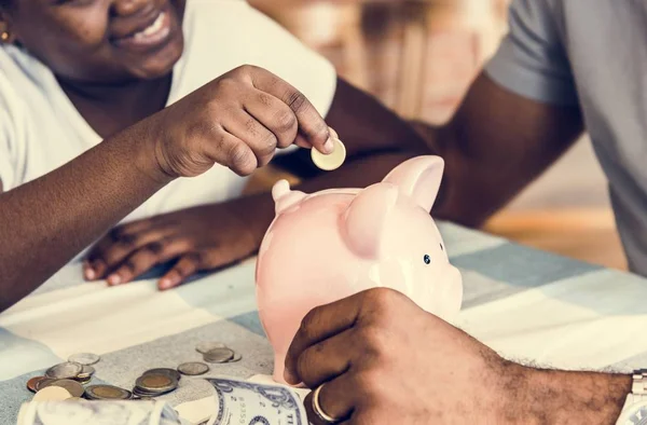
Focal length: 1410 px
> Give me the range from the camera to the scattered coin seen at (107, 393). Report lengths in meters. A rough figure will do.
Around 0.85 meters
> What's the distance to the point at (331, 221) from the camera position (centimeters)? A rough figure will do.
Around 85 centimeters
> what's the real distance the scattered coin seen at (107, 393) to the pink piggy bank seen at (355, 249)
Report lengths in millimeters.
Around 173 millimeters
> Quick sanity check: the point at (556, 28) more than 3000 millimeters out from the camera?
No
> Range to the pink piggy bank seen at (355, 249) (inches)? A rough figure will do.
Around 33 inches
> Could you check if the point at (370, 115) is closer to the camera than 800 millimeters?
No
